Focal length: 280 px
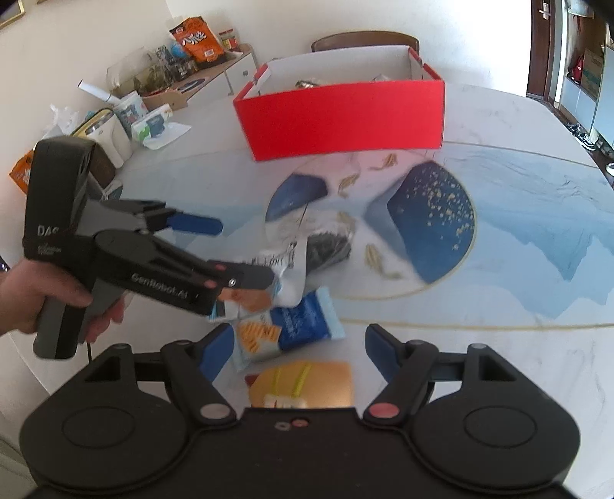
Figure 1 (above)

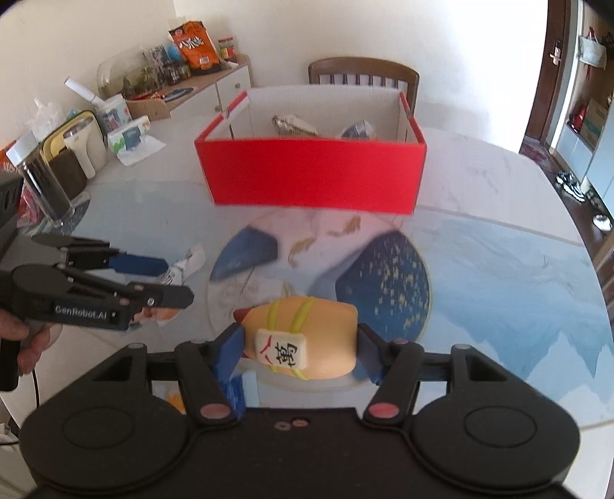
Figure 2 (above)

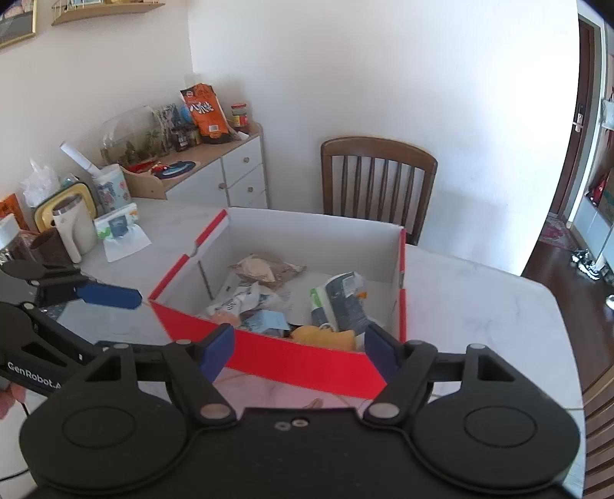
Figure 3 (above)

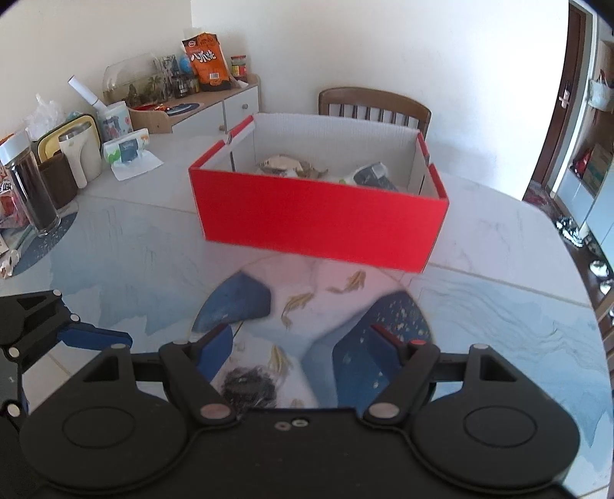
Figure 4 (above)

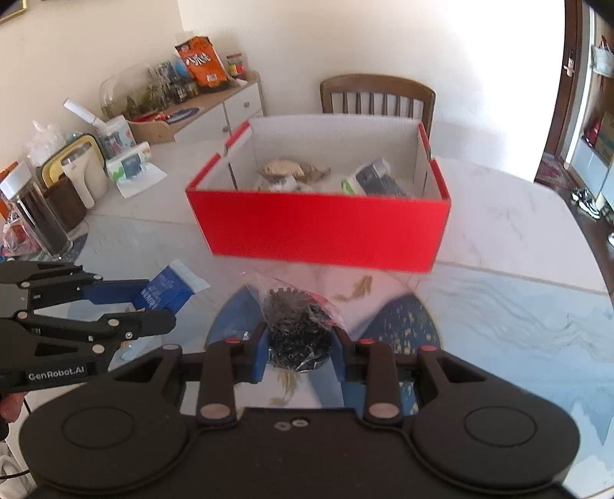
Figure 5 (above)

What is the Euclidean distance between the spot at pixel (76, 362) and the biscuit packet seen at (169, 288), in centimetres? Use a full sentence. The real-world distance between the spot at pixel (76, 362) and the biscuit packet seen at (169, 288) is approximately 9.6 cm.
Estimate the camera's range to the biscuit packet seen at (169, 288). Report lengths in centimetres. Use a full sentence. From the lens, the biscuit packet seen at (169, 288) is about 19.2 cm away.
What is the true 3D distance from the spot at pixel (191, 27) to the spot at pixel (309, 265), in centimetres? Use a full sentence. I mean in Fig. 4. The segment joining the spot at pixel (191, 27) and the spot at pixel (309, 265) has a length of 134.8 cm.
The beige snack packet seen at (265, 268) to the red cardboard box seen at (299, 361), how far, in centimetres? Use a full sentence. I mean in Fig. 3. The segment joining the beige snack packet seen at (265, 268) and the red cardboard box seen at (299, 361) has a length of 17.7 cm.
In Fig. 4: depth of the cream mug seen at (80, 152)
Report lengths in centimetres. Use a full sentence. Along the camera's viewing axis, the cream mug seen at (80, 152) is 44.5 cm out.
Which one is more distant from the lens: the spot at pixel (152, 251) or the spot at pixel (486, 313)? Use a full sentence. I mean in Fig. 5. Looking at the spot at pixel (152, 251) and the spot at pixel (486, 313), the one further back is the spot at pixel (152, 251).
